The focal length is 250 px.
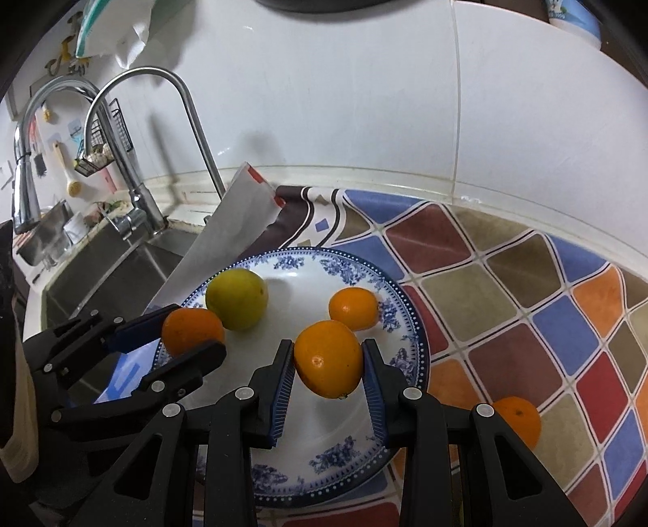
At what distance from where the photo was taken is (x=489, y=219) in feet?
0.630

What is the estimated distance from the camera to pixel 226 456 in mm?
49

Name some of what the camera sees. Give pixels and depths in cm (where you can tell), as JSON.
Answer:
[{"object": "yellow-orange orange", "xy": [329, 359], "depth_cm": 10.3}, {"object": "white paper sheet", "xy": [227, 231], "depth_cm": 24.5}, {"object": "coloured tile mat", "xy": [547, 324]}]

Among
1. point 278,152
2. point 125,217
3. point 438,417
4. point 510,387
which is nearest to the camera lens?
point 438,417

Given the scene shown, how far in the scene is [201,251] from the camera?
22.6 cm

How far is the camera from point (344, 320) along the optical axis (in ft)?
0.559

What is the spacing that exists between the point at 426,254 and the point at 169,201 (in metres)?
0.527

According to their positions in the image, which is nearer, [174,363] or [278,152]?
[174,363]

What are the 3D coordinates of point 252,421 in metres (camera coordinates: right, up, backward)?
(-0.024, -0.046, -0.068)

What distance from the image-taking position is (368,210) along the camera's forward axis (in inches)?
9.65

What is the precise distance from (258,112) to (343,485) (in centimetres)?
35.7

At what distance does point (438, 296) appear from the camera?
0.194m

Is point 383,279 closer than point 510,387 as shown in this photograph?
No

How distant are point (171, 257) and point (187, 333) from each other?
0.895ft

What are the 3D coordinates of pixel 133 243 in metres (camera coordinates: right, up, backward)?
(-0.410, 0.073, -0.408)

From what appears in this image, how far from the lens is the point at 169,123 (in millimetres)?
313

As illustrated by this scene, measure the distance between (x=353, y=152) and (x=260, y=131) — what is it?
0.125 metres

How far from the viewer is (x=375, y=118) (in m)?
0.202
